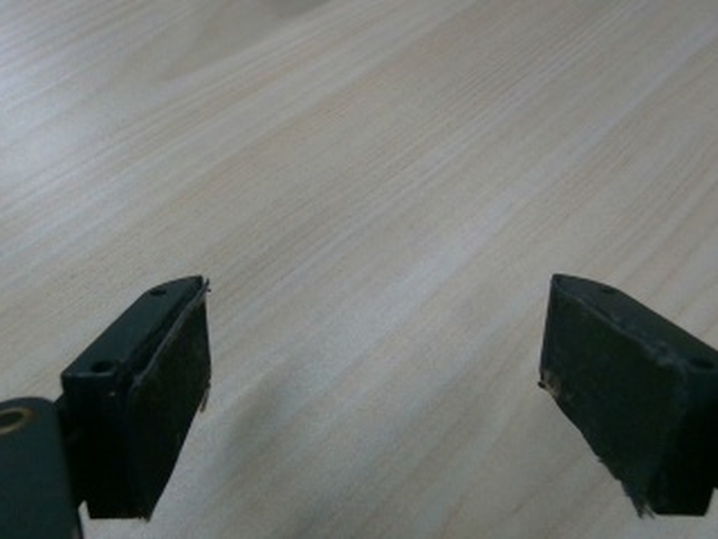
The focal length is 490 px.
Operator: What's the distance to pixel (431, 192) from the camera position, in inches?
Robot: 6 in
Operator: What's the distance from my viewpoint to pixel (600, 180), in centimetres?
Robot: 16 cm
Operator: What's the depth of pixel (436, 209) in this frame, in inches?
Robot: 6 in
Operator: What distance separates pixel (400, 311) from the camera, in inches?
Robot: 5 in
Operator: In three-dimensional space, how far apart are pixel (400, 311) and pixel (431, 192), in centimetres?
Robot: 4 cm
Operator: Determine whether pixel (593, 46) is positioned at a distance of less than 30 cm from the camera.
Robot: Yes
